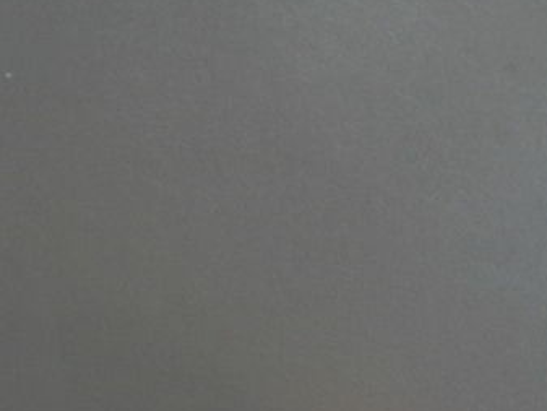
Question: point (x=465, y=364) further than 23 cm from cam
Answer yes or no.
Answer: no

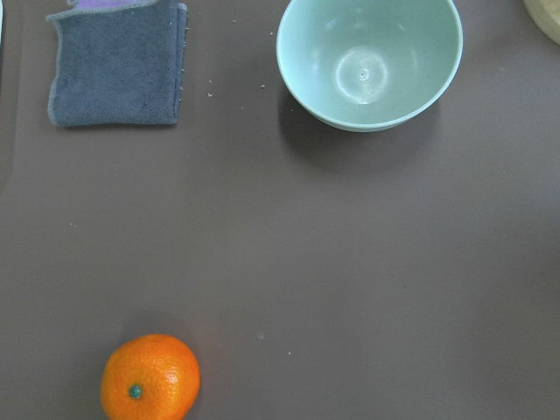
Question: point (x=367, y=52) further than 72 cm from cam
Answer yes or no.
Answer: no

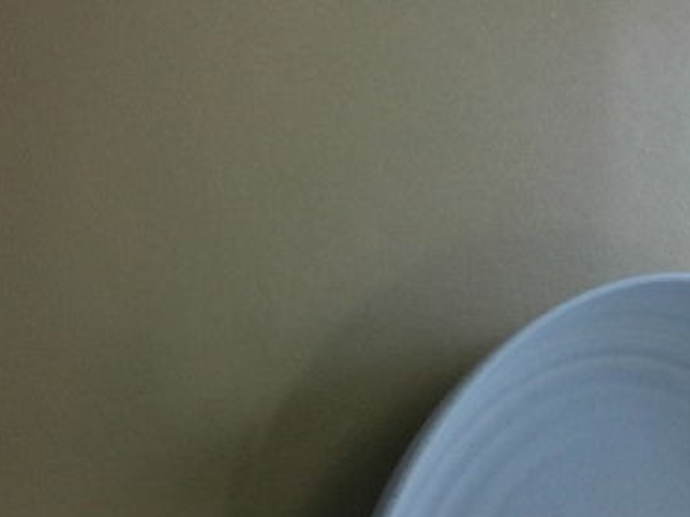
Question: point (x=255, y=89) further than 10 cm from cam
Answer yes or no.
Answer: yes

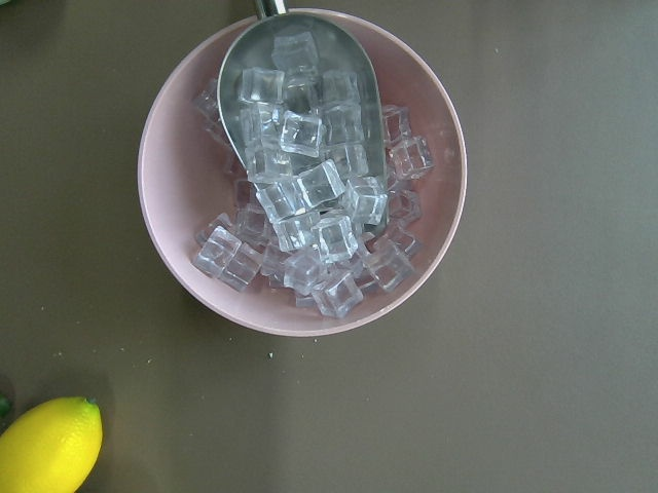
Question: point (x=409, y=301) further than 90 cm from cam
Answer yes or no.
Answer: no

